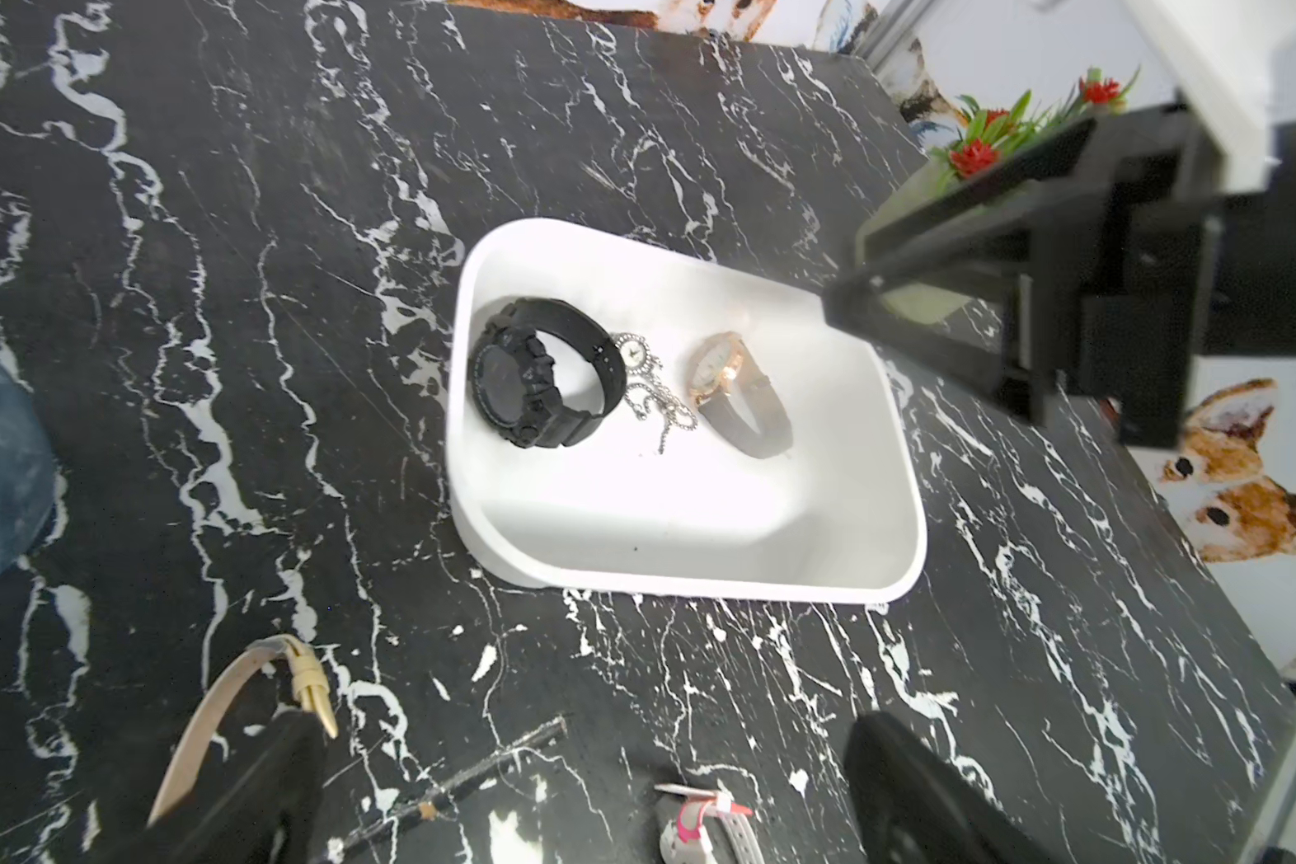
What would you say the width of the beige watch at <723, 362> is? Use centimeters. 4cm
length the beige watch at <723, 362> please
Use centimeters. 8cm end to end.
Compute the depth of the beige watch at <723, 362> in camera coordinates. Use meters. I'd say 0.32m.
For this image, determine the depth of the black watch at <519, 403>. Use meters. Around 0.25m.
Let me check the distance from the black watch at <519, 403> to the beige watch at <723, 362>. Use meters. I'd say 0.13m.
